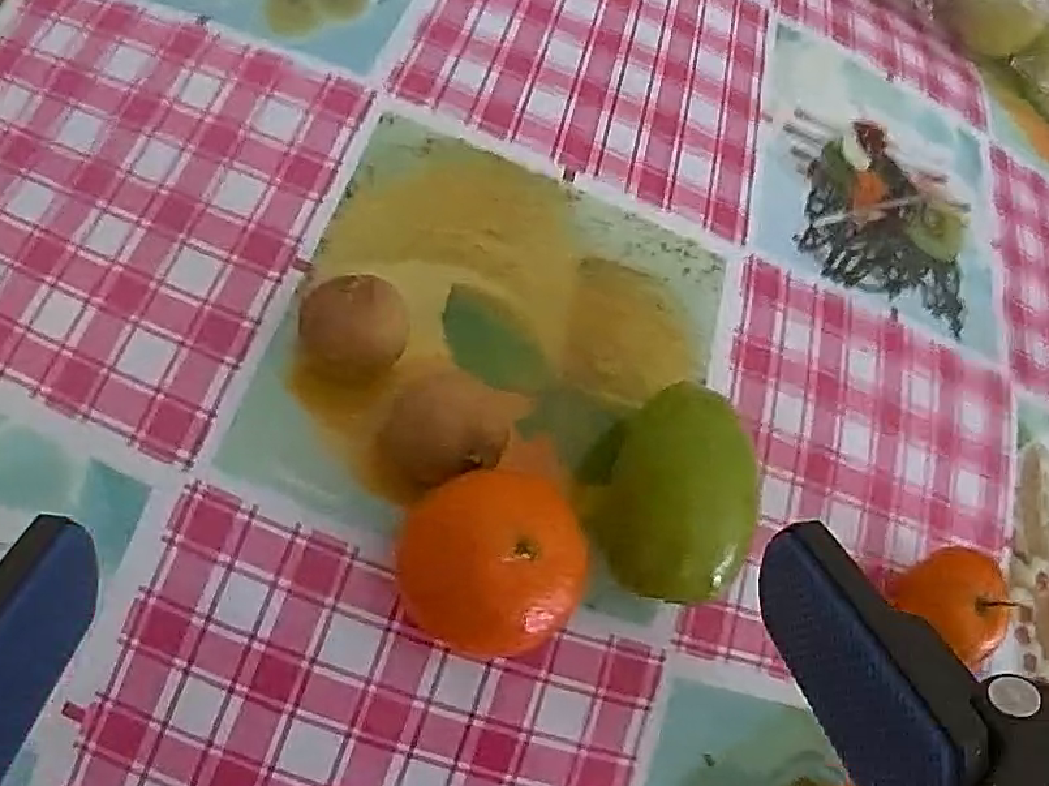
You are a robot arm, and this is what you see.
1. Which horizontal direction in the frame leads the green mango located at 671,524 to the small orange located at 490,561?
Left.
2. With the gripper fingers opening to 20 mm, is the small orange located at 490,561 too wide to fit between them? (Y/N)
Y.
